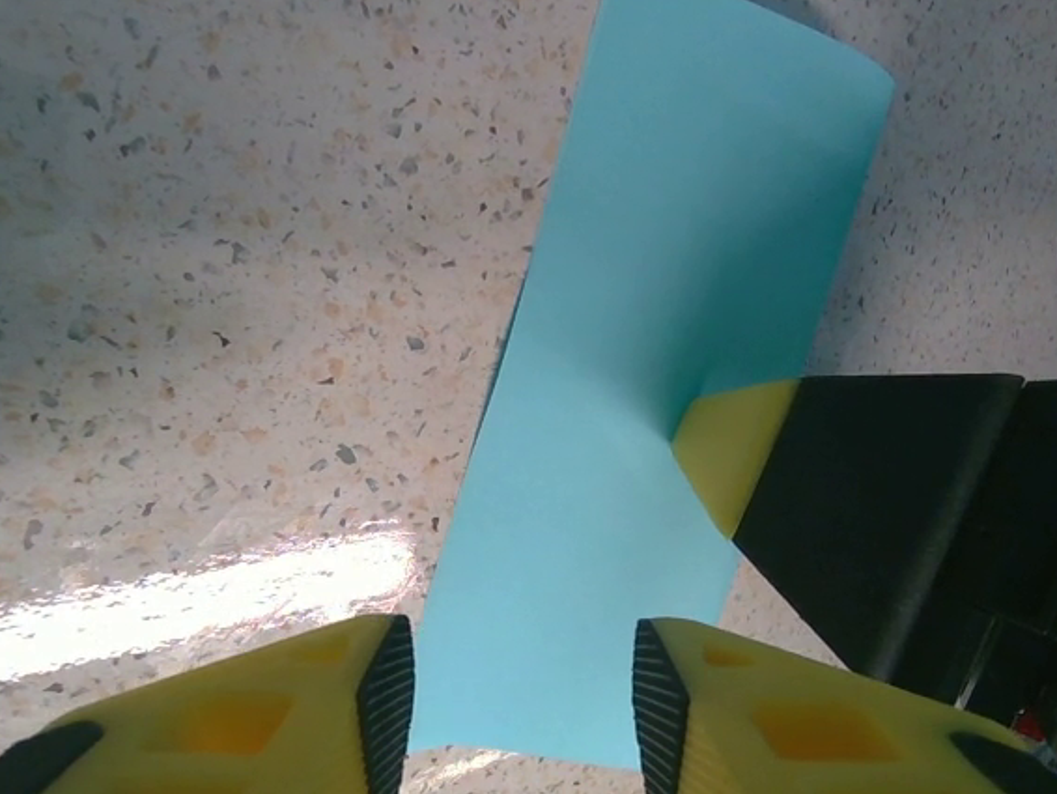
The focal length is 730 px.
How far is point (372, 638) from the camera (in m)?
0.08
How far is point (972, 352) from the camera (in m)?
0.32
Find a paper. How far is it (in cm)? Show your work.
Position in the image: (723, 129)
Edge pixels: (537, 754), (758, 7)
Span in the image = √((758 − 537)² + (754 − 7)²) = 779 px
Actual span ≈ 21.1 cm
Depth = focal length × actual span / span in the image = 730 × 21.1 / 779 = 19.8 cm
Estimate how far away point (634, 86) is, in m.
0.17
